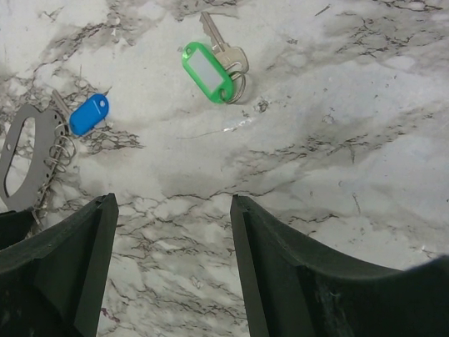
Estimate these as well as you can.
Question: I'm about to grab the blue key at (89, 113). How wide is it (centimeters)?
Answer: Probably around 2.3 centimetres.

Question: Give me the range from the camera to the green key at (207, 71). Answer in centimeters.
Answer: Roughly 22.5 centimetres.

